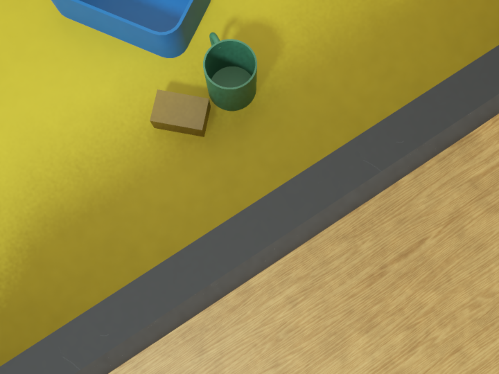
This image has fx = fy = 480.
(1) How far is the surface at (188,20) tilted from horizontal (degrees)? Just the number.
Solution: 90
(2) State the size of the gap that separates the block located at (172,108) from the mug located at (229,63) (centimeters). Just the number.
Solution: 0.8
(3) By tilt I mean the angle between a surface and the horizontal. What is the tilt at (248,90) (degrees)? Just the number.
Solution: 90
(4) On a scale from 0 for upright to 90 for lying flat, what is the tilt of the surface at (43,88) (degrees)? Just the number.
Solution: 90
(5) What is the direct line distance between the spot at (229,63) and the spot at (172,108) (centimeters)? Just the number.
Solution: 13.0
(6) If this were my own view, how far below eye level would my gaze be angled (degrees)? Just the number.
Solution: 79
